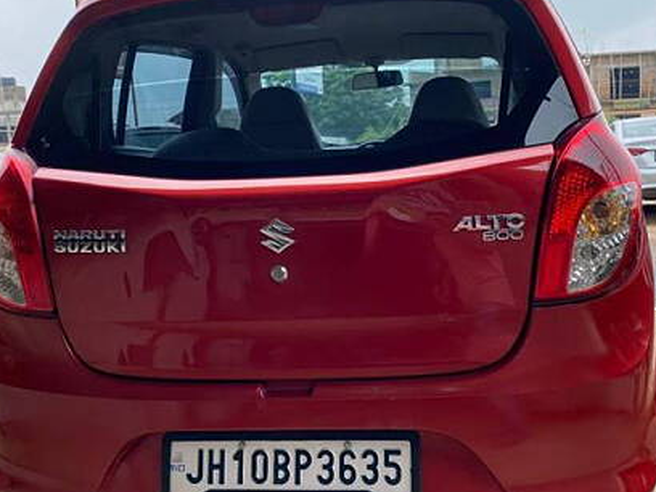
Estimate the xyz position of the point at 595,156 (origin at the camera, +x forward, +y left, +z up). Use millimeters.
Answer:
(1664, -540, 180)

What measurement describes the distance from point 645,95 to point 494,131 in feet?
173

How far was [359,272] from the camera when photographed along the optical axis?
1658mm

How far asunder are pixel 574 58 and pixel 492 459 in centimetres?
88

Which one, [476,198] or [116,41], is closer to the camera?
[476,198]

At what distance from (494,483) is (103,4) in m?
1.39

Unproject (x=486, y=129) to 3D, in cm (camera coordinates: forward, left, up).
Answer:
(176, -34, 25)

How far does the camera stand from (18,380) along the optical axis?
1819 mm

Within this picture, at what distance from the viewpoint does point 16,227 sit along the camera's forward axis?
1826 mm

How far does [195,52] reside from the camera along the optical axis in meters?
2.34

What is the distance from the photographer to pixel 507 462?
162 cm

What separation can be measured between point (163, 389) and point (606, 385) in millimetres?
902

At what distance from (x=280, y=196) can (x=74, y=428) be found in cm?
66

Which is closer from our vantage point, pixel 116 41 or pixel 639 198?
pixel 639 198

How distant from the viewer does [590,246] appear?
1.65 metres

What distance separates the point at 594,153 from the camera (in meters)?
1.67

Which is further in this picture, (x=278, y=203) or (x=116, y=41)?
(x=116, y=41)

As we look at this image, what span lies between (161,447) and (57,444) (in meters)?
0.24

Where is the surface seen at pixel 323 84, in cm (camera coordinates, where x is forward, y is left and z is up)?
(240, 1, 47)

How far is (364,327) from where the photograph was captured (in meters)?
1.66

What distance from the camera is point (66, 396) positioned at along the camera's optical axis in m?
1.77
